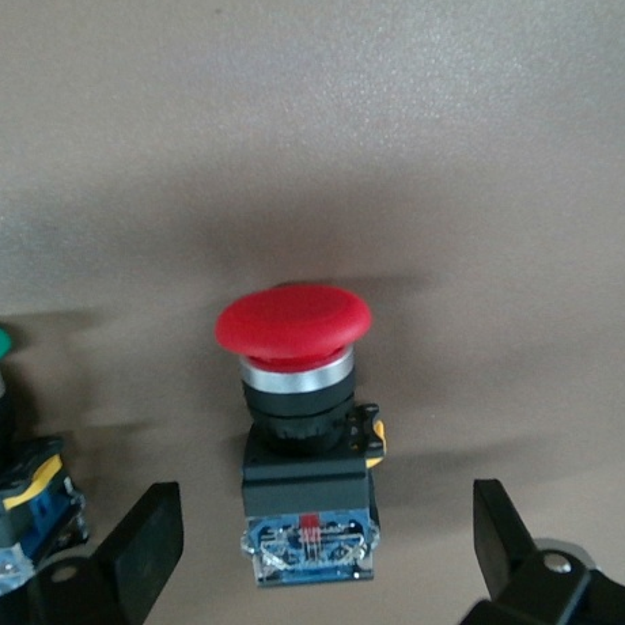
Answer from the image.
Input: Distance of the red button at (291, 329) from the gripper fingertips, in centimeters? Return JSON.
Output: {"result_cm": 6.4}
